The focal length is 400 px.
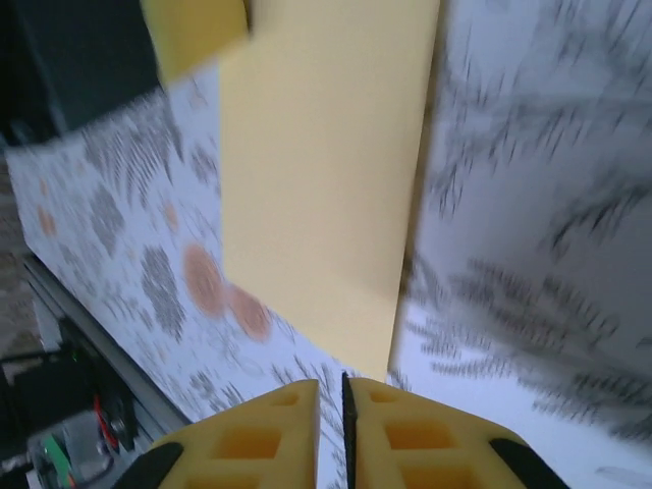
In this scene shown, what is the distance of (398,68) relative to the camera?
10.3cm

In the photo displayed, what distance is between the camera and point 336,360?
14.7 centimetres

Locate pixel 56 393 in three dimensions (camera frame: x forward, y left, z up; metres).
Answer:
(0.378, 0.262, -0.144)

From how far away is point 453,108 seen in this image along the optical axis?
96 millimetres

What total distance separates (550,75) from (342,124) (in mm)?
58

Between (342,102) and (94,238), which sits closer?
(342,102)

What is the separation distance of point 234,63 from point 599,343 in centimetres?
14.5

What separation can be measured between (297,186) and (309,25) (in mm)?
51

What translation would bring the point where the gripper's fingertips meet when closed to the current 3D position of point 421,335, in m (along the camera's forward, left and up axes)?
(0.025, -0.026, 0.008)

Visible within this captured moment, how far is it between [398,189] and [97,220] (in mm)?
283

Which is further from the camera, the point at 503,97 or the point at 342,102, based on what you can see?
the point at 342,102

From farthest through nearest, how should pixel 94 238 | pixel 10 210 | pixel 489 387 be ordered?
pixel 10 210 > pixel 94 238 > pixel 489 387

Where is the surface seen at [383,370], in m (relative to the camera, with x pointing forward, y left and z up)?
(0.132, -0.018, -0.042)

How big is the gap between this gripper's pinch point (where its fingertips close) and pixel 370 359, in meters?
0.044

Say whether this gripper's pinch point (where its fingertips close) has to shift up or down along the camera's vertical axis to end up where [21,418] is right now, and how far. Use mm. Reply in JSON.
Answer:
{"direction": "down", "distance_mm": 121}

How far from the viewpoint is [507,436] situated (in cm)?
6.3

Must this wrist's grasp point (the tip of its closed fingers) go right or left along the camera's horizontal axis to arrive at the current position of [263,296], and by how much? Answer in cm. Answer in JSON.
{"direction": "left", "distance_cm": 3.0}

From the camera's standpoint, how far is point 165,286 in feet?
0.804

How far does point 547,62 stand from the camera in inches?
3.16

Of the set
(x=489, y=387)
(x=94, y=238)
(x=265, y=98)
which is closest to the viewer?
(x=489, y=387)

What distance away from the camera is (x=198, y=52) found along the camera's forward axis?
0.123 m

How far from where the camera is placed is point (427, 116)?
0.332 ft

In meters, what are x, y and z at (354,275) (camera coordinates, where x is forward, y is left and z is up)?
(0.132, -0.008, -0.010)

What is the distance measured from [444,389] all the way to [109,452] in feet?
1.556

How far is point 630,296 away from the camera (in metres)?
0.079

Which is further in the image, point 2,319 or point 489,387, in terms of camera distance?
point 2,319
